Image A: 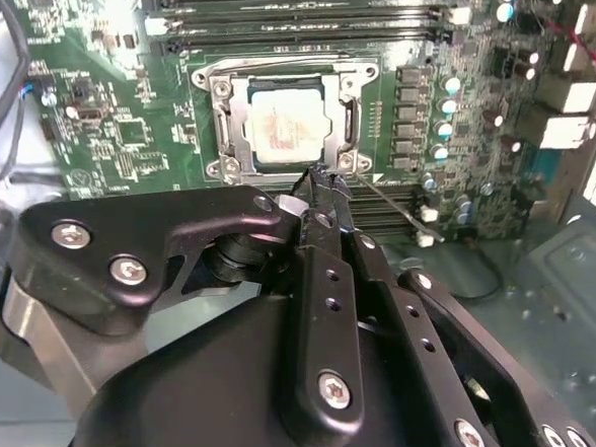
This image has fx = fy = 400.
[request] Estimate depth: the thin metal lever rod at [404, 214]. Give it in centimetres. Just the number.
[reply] 26.5
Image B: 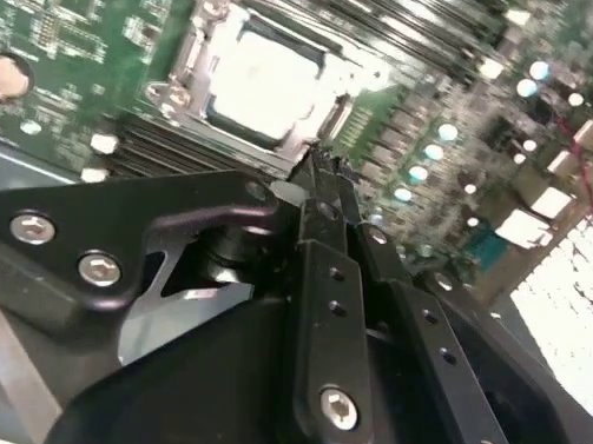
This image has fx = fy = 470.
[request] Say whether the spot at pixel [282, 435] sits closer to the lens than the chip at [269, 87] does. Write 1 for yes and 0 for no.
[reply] 1
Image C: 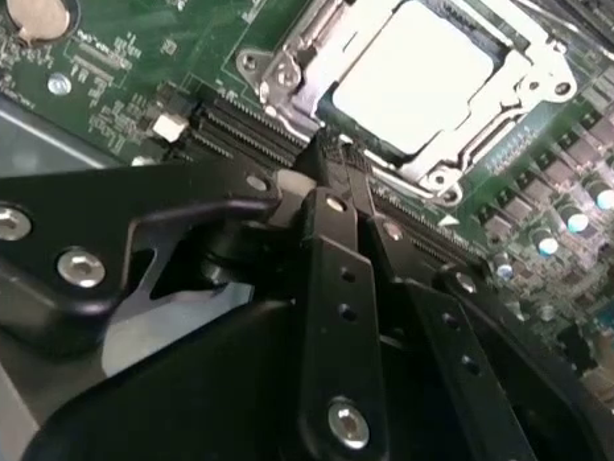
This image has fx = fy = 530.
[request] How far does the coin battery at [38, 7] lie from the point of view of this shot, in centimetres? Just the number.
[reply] 16.0
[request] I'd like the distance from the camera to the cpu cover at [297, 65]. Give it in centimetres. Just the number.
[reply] 17.2
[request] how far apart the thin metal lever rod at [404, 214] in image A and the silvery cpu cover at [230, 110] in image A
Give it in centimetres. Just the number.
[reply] 12.9
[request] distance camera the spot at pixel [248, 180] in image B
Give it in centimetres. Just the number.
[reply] 11.2
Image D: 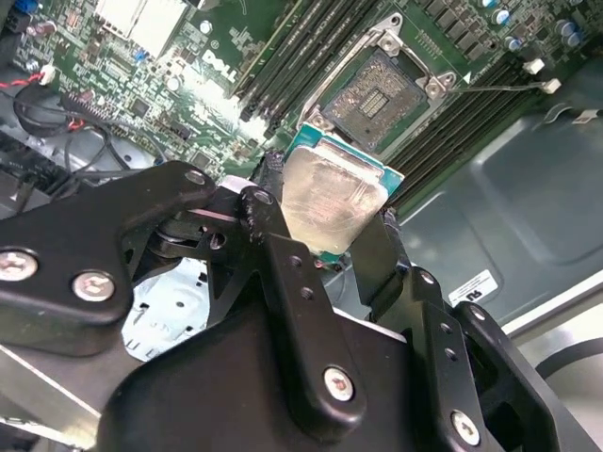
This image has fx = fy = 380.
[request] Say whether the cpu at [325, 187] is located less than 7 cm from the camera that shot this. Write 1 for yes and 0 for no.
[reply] 0
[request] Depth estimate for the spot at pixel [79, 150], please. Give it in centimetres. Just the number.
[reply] 30.0
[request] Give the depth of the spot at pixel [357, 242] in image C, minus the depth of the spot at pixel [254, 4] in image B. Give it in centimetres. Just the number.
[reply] -9.0
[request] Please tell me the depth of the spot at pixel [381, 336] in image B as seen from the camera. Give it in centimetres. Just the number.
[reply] 9.3
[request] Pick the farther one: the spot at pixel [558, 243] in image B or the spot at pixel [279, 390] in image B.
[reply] spot at pixel [558, 243] in image B
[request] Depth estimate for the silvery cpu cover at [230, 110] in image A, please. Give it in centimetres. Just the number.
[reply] 22.8
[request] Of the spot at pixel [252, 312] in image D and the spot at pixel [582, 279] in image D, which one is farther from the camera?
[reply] spot at pixel [582, 279] in image D
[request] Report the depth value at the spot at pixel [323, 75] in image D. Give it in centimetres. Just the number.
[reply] 26.0
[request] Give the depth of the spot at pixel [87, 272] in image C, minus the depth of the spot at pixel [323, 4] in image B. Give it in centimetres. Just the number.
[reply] -13.5
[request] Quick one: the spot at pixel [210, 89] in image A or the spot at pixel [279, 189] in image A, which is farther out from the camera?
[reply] spot at pixel [279, 189] in image A
